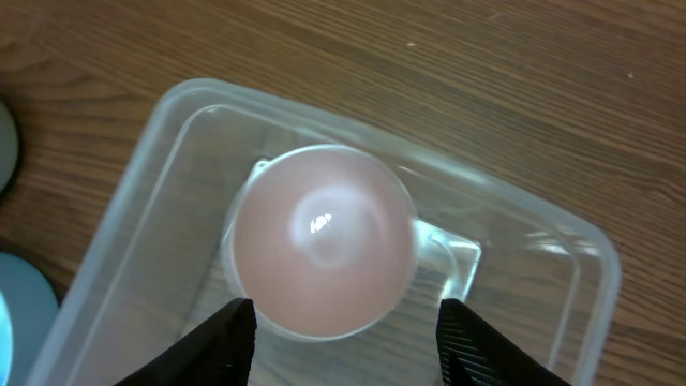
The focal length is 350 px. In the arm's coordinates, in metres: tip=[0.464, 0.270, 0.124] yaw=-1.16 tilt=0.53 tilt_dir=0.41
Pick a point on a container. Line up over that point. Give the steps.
Container: at (512, 256)
Spot straight below the gripper: (339, 290)
Gap right in the image ~ 0.112 m
Gap up in the image ~ 0.007 m
Image right, in the arm's axes = (cos(yaw), sin(yaw)) = (cos(-1.16), sin(-1.16)) = (0.399, -0.917)
Image up, in the arm's axes = (-sin(yaw), cos(yaw)) = (0.917, 0.399)
Move = gap right * image right + gap up * image up = 0.112 * (0.399, -0.917) + 0.007 * (0.917, 0.399) = (0.051, -0.100) m
Goal = tip + move = (0.464, 0.270) + (0.051, -0.100) = (0.515, 0.170) m
Distance to move = sqrt(0.051**2 + (-0.100)**2) = 0.112 m
Lined up to begin with (within 0.02 m)? 0.112 >= 0.02, so no
